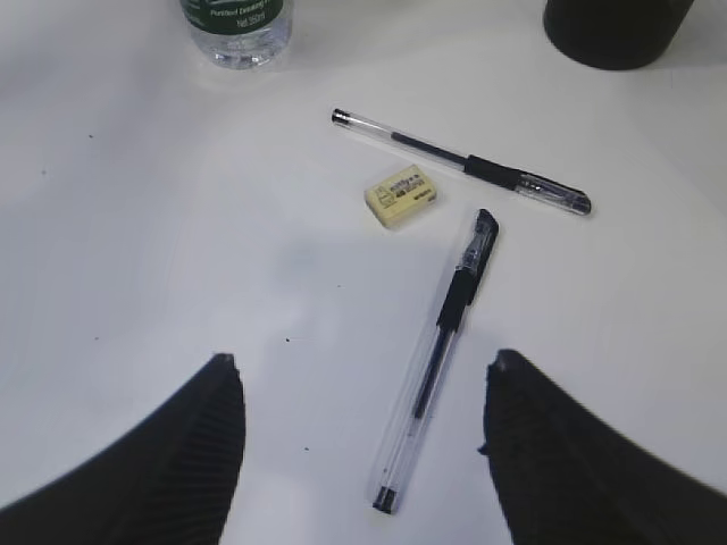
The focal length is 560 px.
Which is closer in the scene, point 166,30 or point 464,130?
point 464,130

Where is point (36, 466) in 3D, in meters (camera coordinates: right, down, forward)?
(-0.143, 0.093, 0.243)

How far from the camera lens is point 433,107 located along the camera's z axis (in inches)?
13.09

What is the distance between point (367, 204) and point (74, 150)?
0.175 meters

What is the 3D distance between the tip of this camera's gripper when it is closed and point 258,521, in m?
0.145

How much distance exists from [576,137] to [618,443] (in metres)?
0.267

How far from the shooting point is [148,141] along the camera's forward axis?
0.327m

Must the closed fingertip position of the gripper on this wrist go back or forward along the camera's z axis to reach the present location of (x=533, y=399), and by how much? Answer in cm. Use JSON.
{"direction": "back", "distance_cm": 2.7}

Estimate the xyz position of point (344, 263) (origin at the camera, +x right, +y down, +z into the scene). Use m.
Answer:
(-0.011, 0.007, 0.285)

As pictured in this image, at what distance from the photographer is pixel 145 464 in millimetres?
76

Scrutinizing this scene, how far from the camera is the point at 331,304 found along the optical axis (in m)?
0.275

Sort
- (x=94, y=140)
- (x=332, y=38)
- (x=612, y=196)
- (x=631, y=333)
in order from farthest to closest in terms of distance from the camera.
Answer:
(x=332, y=38) > (x=94, y=140) > (x=612, y=196) > (x=631, y=333)

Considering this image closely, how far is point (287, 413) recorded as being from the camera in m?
0.251

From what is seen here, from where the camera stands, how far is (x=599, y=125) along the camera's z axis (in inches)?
12.71

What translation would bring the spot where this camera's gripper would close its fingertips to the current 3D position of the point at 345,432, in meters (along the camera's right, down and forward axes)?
(-0.008, 0.054, 0.125)

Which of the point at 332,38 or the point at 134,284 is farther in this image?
the point at 332,38

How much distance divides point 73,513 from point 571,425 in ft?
0.227

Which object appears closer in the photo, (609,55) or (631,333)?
(631,333)

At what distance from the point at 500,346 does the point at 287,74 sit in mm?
210

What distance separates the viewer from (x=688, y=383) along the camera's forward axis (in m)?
0.252

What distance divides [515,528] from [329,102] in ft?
0.913

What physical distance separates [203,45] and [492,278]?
8.66 inches

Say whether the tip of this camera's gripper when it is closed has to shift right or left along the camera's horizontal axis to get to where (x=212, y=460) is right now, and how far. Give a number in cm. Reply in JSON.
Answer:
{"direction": "left", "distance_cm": 2.5}

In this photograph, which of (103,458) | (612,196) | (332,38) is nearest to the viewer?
(103,458)

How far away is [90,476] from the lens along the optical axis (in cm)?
7.4

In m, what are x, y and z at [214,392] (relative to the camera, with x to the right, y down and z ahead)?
(-0.027, 0.025, 0.098)

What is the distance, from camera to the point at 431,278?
0.280 metres
